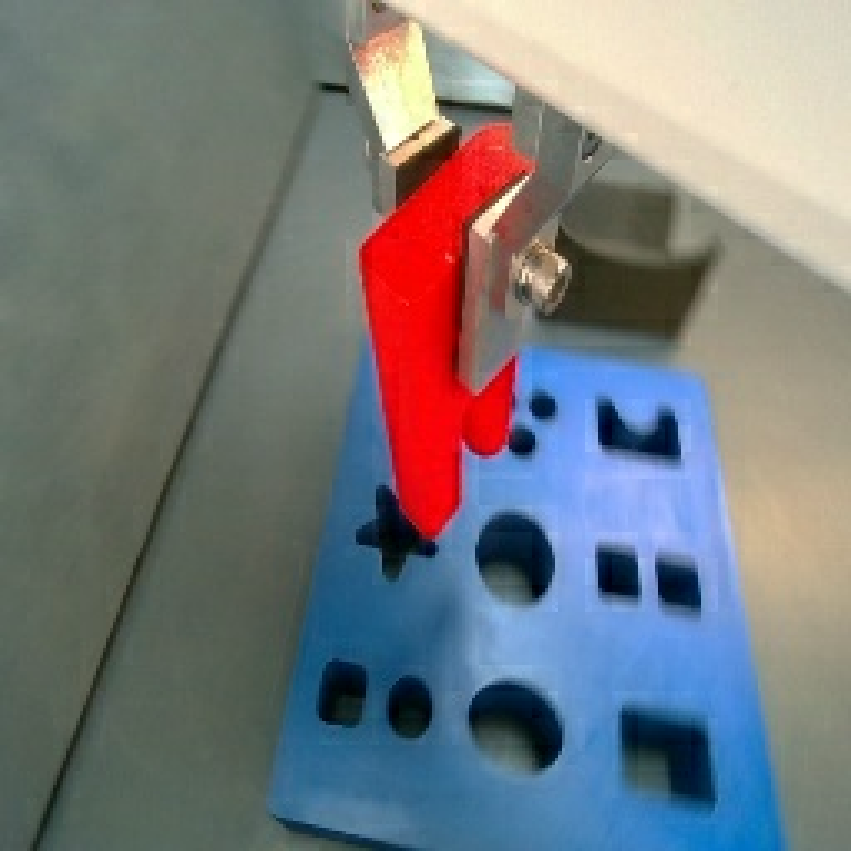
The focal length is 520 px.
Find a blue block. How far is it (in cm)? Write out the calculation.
Position in the image: (616, 653)
Opposite edges: (310, 600), (739, 600)
Size in the image = 739 - 310 = 429 px
True size: about 23.0 cm
Depth = focal length * true size / size in the image = 520 * 23.0 / 429 = 27.9 cm
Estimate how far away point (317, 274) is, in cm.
45.6
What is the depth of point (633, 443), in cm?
33.9
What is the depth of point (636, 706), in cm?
25.4
